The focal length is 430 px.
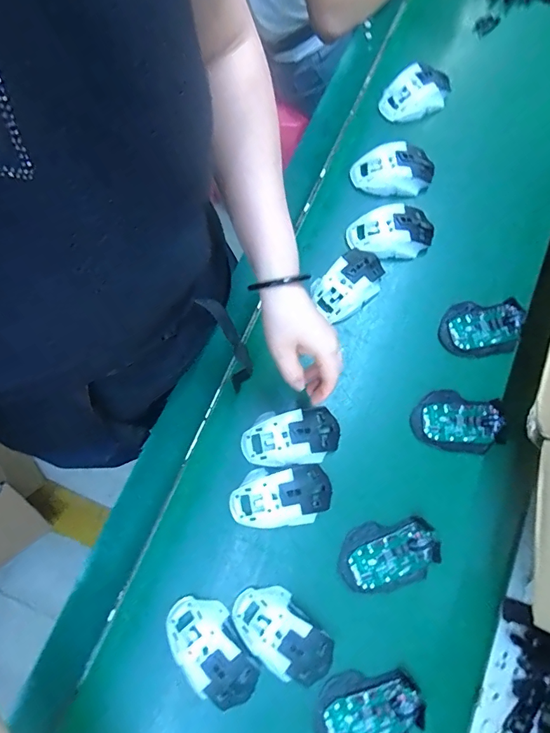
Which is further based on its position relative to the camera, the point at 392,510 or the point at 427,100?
the point at 427,100

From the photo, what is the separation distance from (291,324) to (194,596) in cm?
32.4

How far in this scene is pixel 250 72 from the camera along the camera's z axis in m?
0.36

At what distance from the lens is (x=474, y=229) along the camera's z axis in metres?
0.77

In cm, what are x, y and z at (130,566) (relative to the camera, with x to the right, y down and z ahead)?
(-16.5, 22.9, 49.6)

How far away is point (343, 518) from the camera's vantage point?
0.51 m

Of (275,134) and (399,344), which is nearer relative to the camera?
(275,134)

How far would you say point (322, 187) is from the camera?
2.062 ft

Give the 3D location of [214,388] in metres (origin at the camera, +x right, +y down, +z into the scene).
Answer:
(-0.074, 0.027, 0.539)

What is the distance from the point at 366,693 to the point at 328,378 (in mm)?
341

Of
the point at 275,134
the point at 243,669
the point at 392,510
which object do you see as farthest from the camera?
the point at 392,510

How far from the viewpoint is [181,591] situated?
48.9 cm

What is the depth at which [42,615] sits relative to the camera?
1018mm

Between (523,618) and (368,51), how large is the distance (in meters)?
0.82

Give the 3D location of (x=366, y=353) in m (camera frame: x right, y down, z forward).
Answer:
(0.119, -0.017, 0.565)

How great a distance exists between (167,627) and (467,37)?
38.10 inches

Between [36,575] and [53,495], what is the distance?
7.97 inches

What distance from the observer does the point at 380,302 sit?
582 mm

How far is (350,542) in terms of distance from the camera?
1.646ft

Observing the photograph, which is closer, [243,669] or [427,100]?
[243,669]

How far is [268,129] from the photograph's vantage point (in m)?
0.38

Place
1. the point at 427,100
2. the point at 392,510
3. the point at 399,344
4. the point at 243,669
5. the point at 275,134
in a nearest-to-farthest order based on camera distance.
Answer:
the point at 275,134, the point at 243,669, the point at 392,510, the point at 399,344, the point at 427,100

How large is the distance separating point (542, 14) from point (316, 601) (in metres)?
0.95
